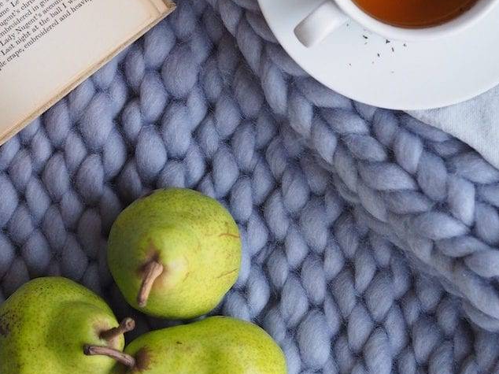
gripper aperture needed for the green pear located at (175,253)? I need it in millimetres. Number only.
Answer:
66
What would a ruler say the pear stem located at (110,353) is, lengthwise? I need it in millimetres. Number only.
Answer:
25
